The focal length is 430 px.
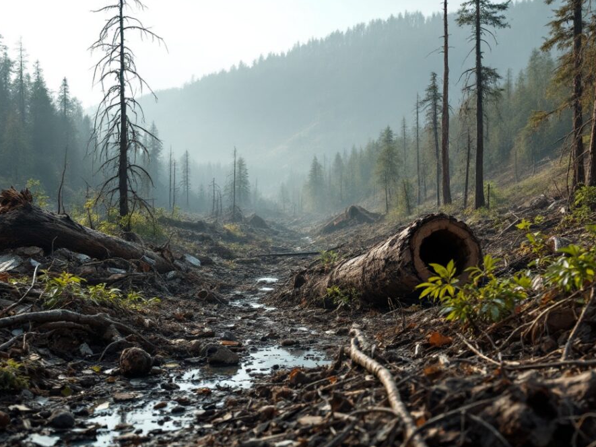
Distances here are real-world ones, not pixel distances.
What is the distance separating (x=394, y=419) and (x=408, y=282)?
4.64m

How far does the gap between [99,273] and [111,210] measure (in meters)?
7.15

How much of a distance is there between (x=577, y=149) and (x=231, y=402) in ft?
55.1

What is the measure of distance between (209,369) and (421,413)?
3510mm

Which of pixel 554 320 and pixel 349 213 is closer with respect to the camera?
pixel 554 320

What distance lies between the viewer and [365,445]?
240 cm

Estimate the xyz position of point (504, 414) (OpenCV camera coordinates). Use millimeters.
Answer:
(1030, 962, 2197)

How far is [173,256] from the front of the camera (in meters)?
13.1

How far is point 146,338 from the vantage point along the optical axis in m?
5.98

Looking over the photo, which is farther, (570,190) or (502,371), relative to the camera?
(570,190)

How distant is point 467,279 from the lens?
6683mm

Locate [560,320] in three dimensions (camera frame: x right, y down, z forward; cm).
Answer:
(224, 83, 381)

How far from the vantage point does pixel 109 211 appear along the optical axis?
15.8 metres

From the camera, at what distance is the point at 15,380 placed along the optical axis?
3840 mm

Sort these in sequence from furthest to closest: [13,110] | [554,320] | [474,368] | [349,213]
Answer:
1. [13,110]
2. [349,213]
3. [554,320]
4. [474,368]

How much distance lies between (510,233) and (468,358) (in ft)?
30.9

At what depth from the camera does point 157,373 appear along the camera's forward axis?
5054 millimetres

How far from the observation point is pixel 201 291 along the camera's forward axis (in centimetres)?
1043

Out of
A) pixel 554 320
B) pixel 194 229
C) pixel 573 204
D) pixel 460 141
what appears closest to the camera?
pixel 554 320

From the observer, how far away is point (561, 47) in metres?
16.5

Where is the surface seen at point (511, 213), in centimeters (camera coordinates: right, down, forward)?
(752, -35, 1573)

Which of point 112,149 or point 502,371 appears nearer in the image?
point 502,371

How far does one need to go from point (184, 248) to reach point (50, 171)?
57679 mm
